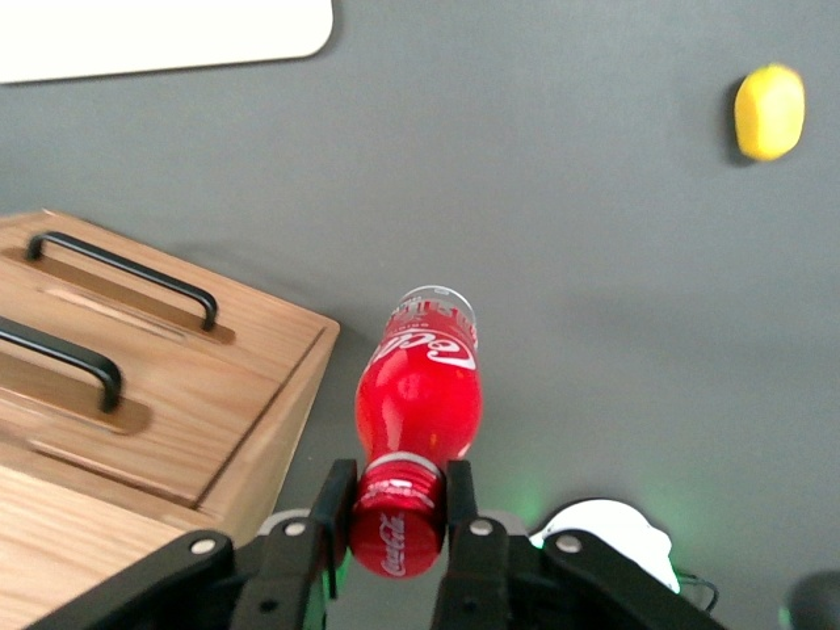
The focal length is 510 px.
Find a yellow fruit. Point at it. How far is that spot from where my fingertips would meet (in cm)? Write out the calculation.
Where the fingertips would meet: at (394, 489), depth ≈ 15.5 cm
Yellow fruit: at (771, 95), depth ≈ 44.2 cm
Forward = object depth - fingertip depth = 44.2 - 15.5 = 28.7 cm
Right of the fingertips ≈ 31.4 cm
Down from the fingertips ≈ -24.8 cm
Straight-line distance = √(forward² + right² + down²) = √(28.7² + 31.4² + (-24.8)²) = 49.2 cm
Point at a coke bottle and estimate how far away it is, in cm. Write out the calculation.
Position in the image: (418, 394)
Edge pixels: (357, 429), (475, 434)
Span in the image = √((475 - 357)² + (434 - 429)²) = 118 px
Physical span ≈ 4.5 cm
Distance = focal length × physical span / span in the image = 510 × 4.5 / 118 = 19.4 cm
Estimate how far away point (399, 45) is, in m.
0.477
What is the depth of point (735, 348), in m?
0.572
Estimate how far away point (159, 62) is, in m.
0.488
